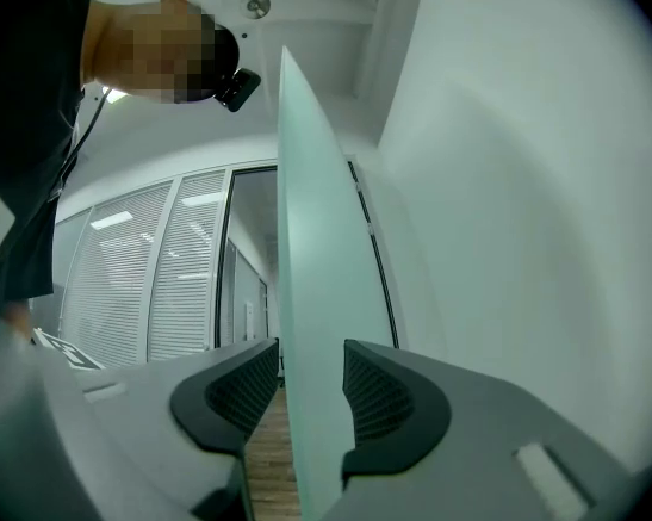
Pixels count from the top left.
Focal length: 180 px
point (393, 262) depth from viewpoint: 844 millimeters
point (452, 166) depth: 597 millimeters
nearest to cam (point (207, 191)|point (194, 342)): point (194, 342)
